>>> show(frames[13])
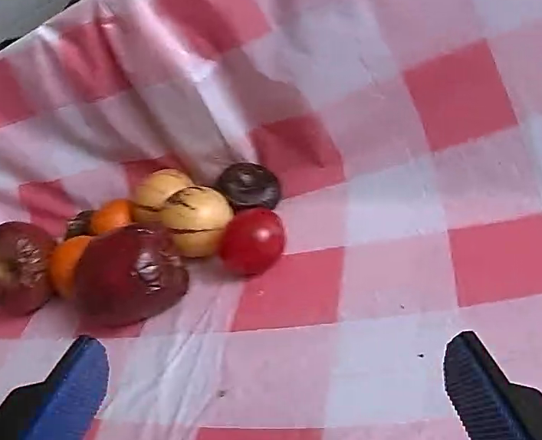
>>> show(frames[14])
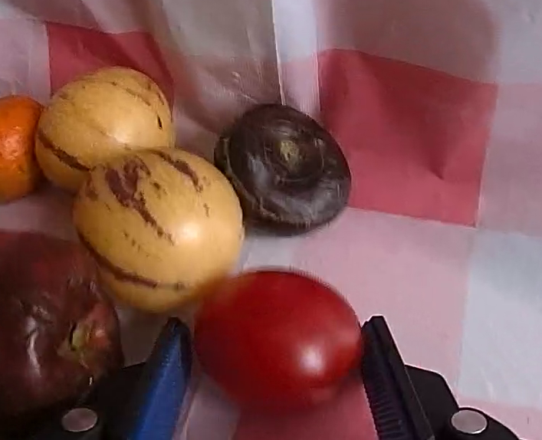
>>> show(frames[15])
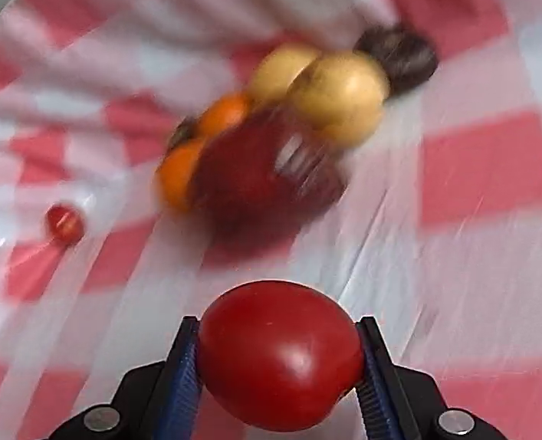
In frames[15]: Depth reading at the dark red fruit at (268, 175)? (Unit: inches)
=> 6.9
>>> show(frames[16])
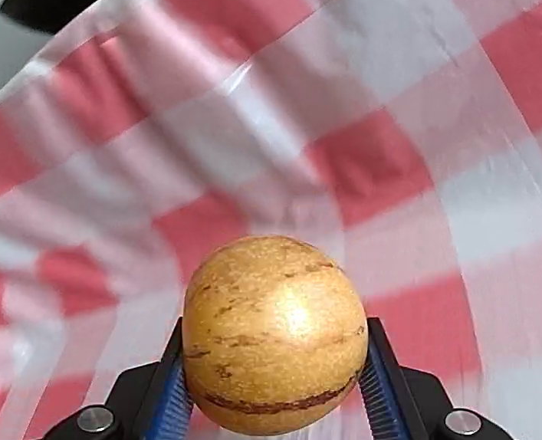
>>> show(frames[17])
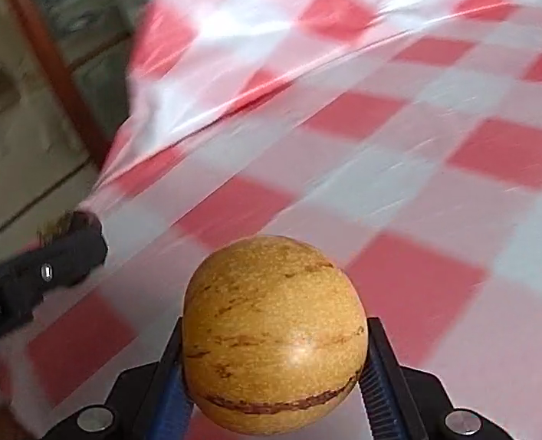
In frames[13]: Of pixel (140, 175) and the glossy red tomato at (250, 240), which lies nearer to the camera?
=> glossy red tomato at (250, 240)
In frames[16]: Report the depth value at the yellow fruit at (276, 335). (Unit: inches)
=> 3.7
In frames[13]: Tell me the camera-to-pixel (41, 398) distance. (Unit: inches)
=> 3.2
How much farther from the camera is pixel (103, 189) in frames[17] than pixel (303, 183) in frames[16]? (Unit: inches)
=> 3.1
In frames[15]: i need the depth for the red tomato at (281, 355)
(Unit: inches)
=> 3.8
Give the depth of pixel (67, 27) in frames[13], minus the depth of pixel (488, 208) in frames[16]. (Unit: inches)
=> 3.0
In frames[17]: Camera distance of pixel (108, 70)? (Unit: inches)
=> 60.4
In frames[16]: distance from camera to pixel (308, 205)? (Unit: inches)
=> 10.6
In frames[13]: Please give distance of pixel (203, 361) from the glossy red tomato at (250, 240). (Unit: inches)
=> 2.7
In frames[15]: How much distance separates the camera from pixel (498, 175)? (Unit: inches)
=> 6.5
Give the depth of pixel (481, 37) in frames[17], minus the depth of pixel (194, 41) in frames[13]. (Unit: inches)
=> 2.9
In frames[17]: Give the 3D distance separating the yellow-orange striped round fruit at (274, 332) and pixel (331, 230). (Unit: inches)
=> 5.5
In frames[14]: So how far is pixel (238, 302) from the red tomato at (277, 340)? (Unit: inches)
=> 0.5
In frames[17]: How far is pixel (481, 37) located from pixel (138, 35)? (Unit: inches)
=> 11.0
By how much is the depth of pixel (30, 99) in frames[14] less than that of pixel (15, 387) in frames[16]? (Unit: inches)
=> 6.6
